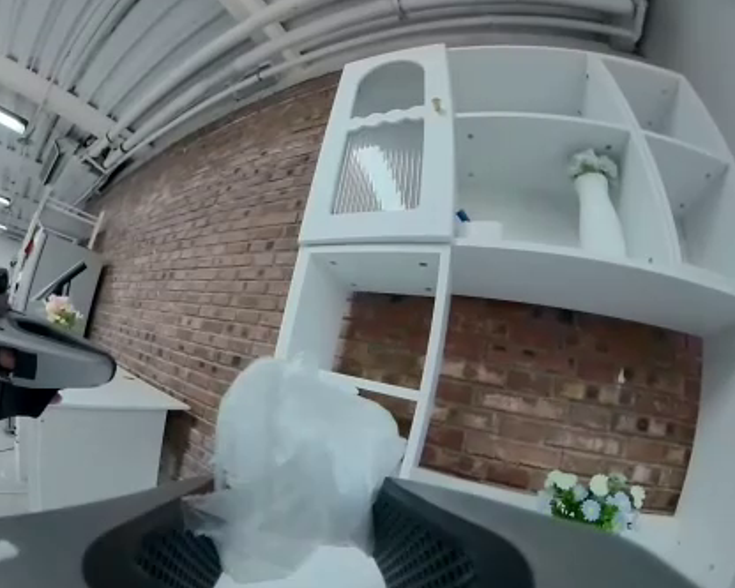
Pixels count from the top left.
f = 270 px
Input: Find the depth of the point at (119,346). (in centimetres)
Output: 117.8 centimetres
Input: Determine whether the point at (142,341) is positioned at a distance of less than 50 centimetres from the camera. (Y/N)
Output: N
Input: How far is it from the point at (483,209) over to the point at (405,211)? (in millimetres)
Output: 340 millimetres
